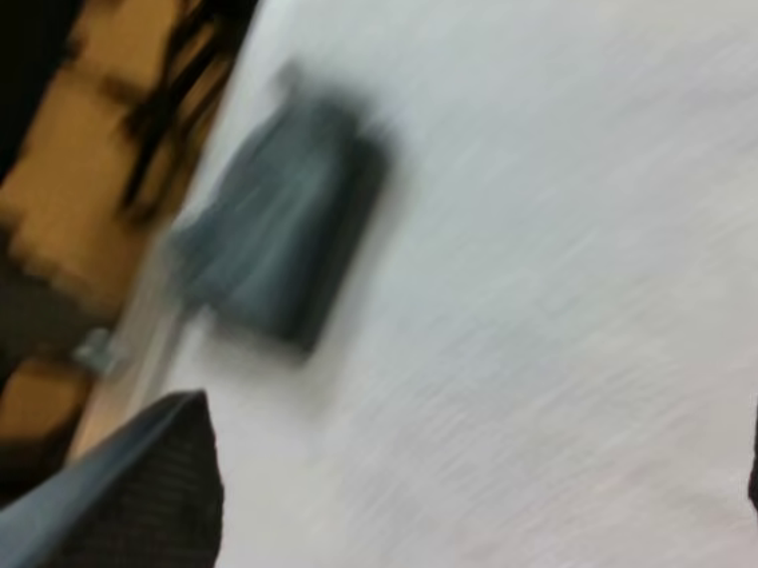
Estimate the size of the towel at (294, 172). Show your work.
True size ≈ 18.9 cm
Endpoints: (232, 322), (331, 86)
Size in pixels = √((331 − 232)² + (322 − 86)²) = 256 px
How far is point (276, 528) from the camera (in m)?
0.50
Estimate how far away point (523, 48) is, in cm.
47.8
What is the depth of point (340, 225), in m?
0.54
